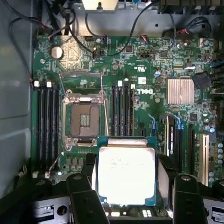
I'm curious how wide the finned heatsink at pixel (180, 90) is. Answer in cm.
Around 4.4 centimeters.

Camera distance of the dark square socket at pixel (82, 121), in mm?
Around 353 millimeters.

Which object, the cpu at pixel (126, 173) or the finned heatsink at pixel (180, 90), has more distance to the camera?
The finned heatsink.

